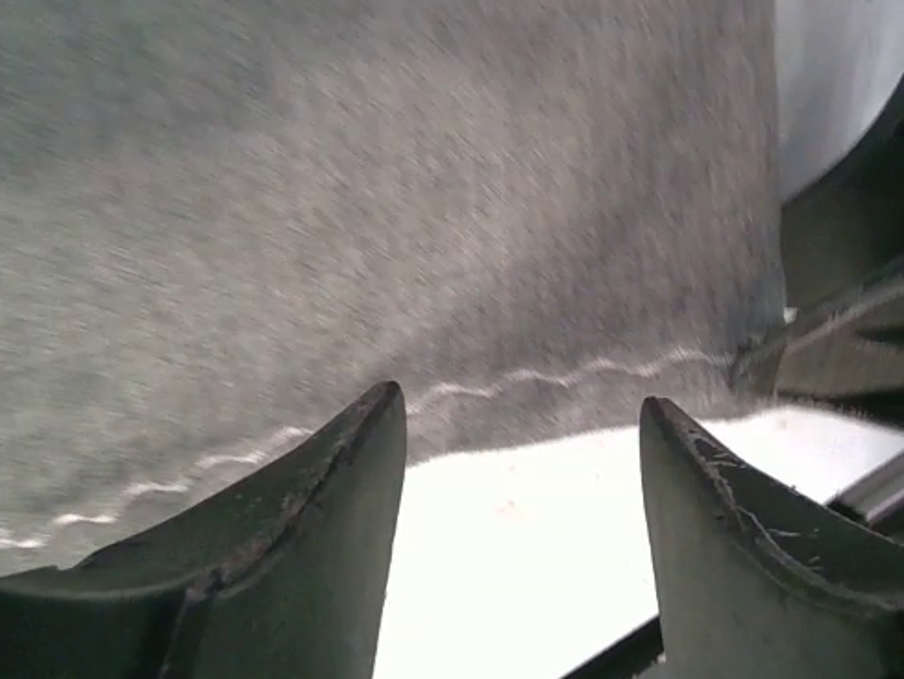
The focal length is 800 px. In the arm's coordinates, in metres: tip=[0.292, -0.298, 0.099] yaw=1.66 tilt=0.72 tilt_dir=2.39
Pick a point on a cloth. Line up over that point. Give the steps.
Cloth: pixel (226, 143)
Spot straight below the gripper: (355, 279)
Gap right in the picture ≈ -0.026 m
Gap up in the picture ≈ 0.038 m
Picture right, in the arm's axes = (cos(yaw), sin(yaw)) = (cos(1.66), sin(1.66)) = (-0.089, 0.996)
Picture up, in the arm's axes = (-sin(yaw), cos(yaw)) = (-0.996, -0.089)
Move = gap right × picture right + gap up × picture up = -0.026 × (-0.089, 0.996) + 0.038 × (-0.996, -0.089) = (-0.036, -0.029) m
Goal = tip + move = (0.292, -0.298) + (-0.036, -0.029) = (0.256, -0.327) m
Length of the move = √((-0.036)² + (-0.029)²) = 0.046 m
Already lined up (within 0.02 m)? 0.046 ≥ 0.02, so no
